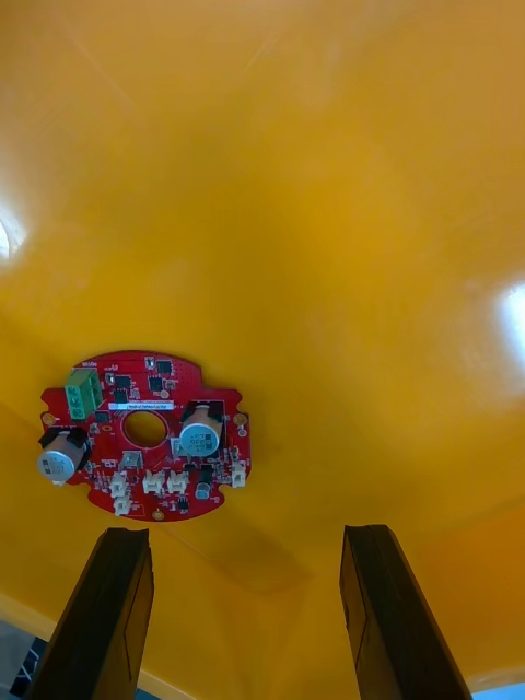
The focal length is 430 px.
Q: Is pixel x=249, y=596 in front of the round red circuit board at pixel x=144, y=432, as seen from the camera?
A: No.
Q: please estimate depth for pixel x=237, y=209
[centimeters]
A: Roughly 14 centimeters.
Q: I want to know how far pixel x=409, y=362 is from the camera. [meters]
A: Roughly 0.17 meters.
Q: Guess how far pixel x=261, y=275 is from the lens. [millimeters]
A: Roughly 154 millimeters.
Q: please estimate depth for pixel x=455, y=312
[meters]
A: Roughly 0.16 meters.
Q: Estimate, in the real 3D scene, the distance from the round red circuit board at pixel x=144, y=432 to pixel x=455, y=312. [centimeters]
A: Roughly 14 centimeters.
